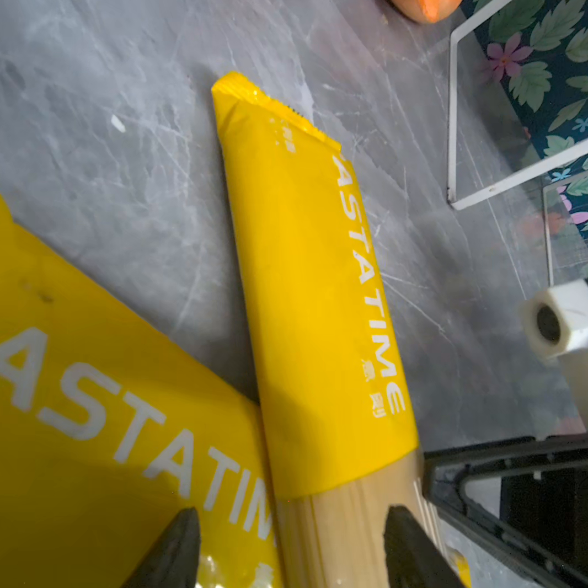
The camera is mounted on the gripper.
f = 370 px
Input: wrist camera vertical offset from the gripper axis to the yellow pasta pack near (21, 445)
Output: up by 1.1 in
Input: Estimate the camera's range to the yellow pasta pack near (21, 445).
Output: 3.1 in
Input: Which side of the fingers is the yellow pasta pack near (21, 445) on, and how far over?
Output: left by 2.3 in
